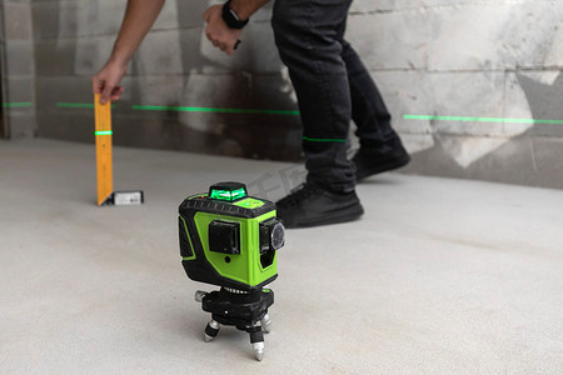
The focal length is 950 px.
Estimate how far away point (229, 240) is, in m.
1.094
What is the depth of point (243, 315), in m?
1.122
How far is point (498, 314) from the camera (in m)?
1.262
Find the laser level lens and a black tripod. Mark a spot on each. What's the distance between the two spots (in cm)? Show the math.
Laser level lens: at (228, 191), depth: about 111.3 cm
Black tripod: at (239, 313), depth: about 112.3 cm
Offset in the image plane: about 14.4 cm
Depth offset = 112.3 - 111.3 = 1.0 cm
Distance = sqrt(offset in the image plane^2 + depth offset^2) = sqrt(14.4^2 + 1.0^2) = 14.4 cm
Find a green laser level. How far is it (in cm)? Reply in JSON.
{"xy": [232, 256], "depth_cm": 110.9}
